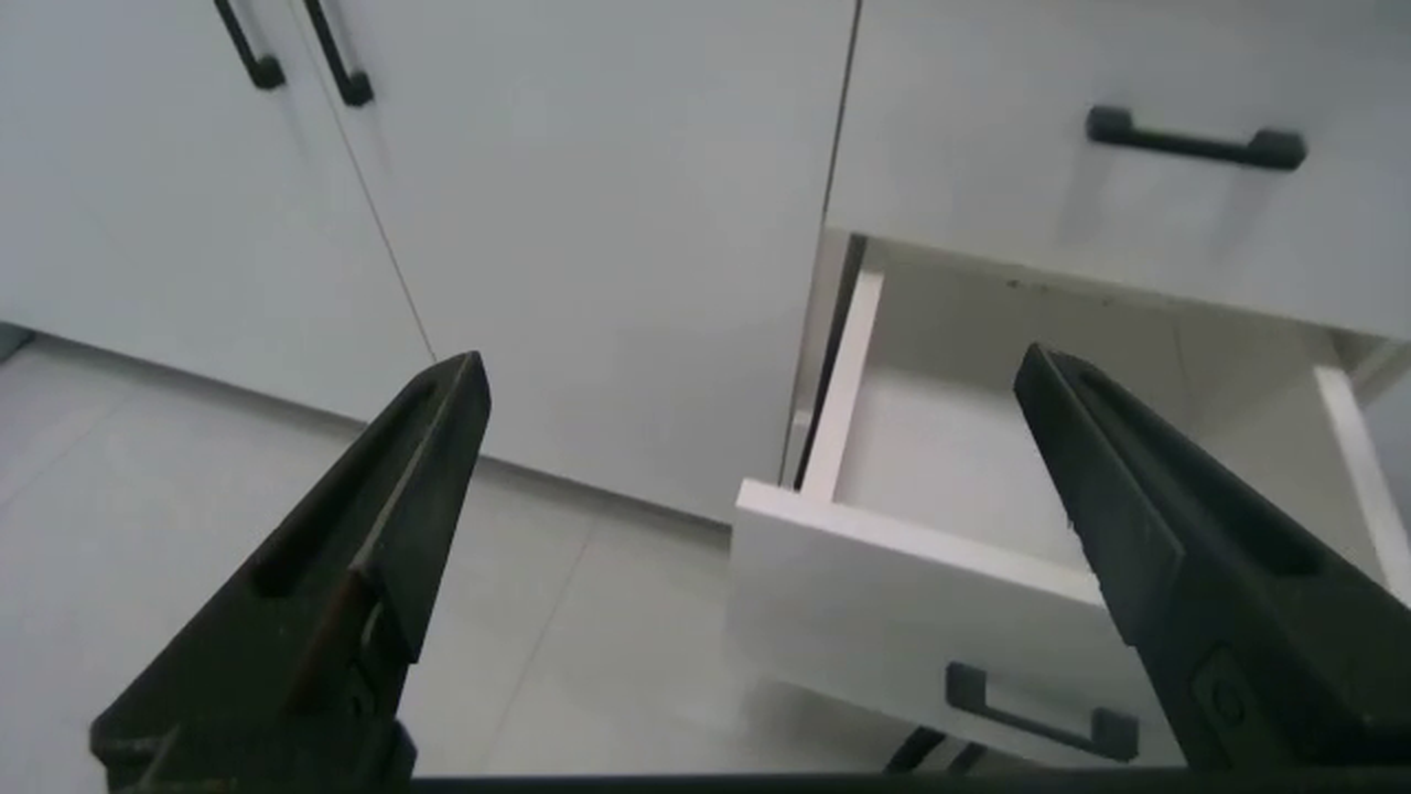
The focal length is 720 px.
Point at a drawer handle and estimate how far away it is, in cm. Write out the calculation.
Location: (1275, 151)
Endpoints: (1088, 123), (1306, 154)
Span in the image = √((1306 − 1088)² + (154 − 123)²) = 220 px
True span ≈ 10.6 cm
Distance from the camera = focal length × true span / span in the image = 720 × 10.6 / 220 = 34.7 cm
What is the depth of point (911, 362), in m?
0.642
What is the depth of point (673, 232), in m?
0.539
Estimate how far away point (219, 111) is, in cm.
58.5
